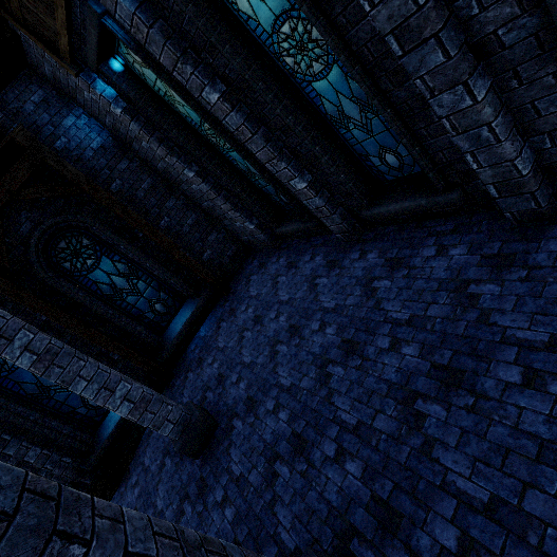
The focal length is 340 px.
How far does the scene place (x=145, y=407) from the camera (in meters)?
5.52

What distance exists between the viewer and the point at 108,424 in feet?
28.2

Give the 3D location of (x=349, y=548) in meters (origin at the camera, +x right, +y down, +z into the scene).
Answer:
(0.68, 2.62, 3.30)

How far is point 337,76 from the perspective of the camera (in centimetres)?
431

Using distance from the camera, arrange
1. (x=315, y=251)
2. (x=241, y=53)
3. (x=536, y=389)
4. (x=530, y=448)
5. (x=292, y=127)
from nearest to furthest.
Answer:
1. (x=530, y=448)
2. (x=536, y=389)
3. (x=241, y=53)
4. (x=292, y=127)
5. (x=315, y=251)

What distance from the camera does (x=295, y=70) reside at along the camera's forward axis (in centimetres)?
455

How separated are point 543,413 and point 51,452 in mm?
9724

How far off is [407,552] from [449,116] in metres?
4.02

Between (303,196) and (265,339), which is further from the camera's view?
(265,339)

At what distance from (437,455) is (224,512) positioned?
3.17 metres

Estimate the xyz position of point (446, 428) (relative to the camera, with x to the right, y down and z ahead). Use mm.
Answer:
(1611, 1453, 3344)

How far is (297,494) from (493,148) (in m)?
4.38

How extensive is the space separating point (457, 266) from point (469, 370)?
1.45 m

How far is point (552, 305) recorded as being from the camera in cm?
336

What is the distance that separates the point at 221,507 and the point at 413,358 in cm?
348

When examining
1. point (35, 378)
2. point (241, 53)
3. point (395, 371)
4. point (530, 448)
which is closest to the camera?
point (530, 448)

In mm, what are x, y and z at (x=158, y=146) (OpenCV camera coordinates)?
(-2736, -2973, 7525)

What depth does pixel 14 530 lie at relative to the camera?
1498mm

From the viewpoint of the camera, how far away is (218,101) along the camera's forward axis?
5094mm

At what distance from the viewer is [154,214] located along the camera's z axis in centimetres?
906

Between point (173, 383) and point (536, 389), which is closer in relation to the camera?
point (536, 389)

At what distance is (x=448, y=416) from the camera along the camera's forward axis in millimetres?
3397

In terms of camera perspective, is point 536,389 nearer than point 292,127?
Yes
